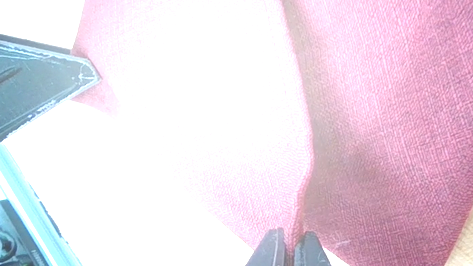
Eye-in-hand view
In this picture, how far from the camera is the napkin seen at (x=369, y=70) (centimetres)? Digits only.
16.0
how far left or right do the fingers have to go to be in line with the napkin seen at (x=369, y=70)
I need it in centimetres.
3.0 right
